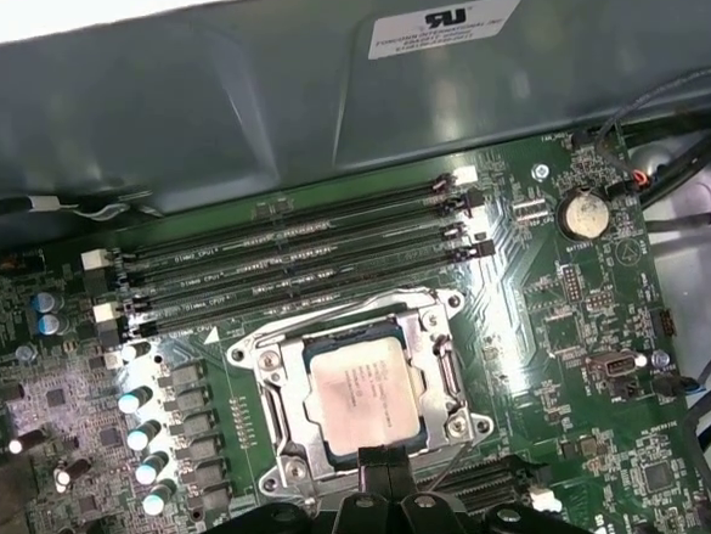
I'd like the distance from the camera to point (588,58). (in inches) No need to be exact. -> 6 in.
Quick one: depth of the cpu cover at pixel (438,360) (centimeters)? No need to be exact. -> 20 cm or so.
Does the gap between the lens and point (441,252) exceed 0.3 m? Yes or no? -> no
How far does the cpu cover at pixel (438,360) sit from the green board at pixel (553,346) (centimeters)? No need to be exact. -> ~5 cm
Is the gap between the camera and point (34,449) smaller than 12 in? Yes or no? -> yes
